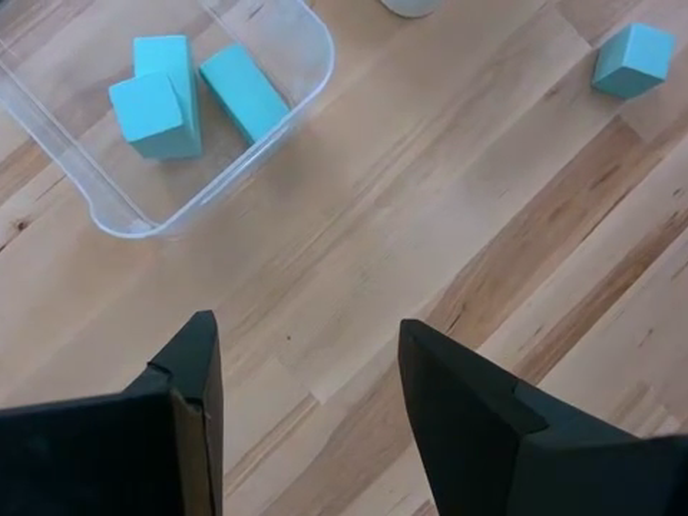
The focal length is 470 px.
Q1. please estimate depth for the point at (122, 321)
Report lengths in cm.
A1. 27.0 cm

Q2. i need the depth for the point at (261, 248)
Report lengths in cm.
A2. 28.6 cm

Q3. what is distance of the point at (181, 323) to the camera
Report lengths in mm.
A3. 275 mm

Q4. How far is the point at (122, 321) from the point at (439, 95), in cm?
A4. 24.7 cm

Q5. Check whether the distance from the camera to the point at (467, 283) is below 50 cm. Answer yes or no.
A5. yes

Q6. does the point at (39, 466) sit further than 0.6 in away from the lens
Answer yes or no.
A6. yes

